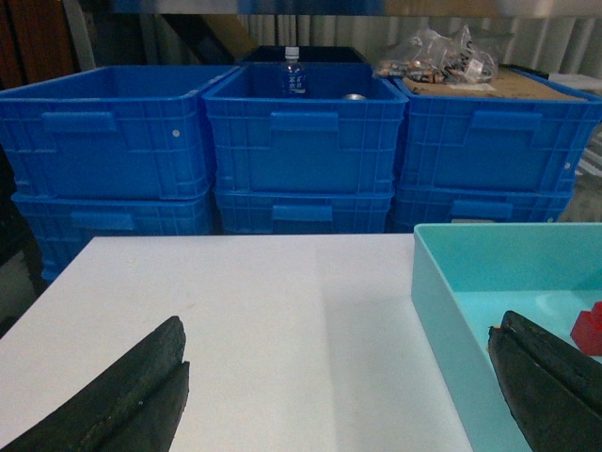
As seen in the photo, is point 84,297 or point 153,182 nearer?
point 84,297

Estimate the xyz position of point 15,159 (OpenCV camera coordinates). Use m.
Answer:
(-0.454, -0.118, 0.581)

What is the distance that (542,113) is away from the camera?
0.60 metres

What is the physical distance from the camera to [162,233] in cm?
63.3

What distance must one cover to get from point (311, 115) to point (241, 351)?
0.35 meters

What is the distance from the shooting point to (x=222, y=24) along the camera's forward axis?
138.3 cm

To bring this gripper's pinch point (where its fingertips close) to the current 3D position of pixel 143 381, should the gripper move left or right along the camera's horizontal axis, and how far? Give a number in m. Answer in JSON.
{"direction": "left", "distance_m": 0.043}

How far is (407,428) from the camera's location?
1.097 ft

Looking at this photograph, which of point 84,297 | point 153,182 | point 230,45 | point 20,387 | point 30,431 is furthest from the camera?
point 230,45

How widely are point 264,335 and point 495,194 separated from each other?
0.48m

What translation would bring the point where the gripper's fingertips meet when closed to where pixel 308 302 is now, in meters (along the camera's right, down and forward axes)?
(-0.011, 0.062, 0.384)

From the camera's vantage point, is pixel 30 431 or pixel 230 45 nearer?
pixel 30 431

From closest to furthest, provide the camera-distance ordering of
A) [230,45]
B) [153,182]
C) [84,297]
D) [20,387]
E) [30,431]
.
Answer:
[30,431], [20,387], [84,297], [153,182], [230,45]

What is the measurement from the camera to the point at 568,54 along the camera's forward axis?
2.02 meters

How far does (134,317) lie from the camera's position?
46.2 centimetres

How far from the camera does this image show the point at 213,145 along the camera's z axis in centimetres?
64.5

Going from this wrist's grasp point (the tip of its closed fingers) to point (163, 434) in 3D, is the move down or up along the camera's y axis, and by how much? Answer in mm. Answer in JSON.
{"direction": "down", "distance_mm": 24}

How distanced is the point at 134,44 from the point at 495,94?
3.247 ft

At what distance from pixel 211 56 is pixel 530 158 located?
1120 millimetres

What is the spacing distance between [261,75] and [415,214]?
1.680ft

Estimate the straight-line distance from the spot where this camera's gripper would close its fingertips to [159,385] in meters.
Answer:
0.05

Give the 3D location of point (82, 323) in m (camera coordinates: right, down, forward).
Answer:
(-0.273, 0.104, 0.452)

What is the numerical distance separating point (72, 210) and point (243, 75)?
0.45 m

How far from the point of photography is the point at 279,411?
351 mm

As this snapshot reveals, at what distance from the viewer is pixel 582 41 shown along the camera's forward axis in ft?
6.53

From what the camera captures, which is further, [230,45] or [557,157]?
[230,45]

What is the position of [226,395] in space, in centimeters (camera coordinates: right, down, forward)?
(-8.1, 15.3, 36.5)
